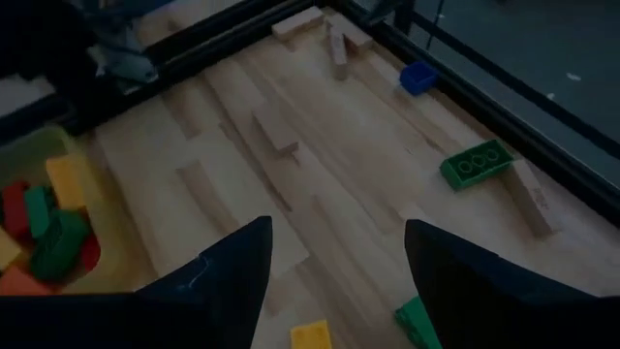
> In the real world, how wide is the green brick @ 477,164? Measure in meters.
About 0.035 meters, judging by the image.
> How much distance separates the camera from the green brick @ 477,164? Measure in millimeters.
329 millimeters from the camera.
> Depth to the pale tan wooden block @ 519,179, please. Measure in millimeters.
That's 308 millimeters.
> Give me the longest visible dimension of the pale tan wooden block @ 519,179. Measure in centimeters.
close to 7.3 centimeters
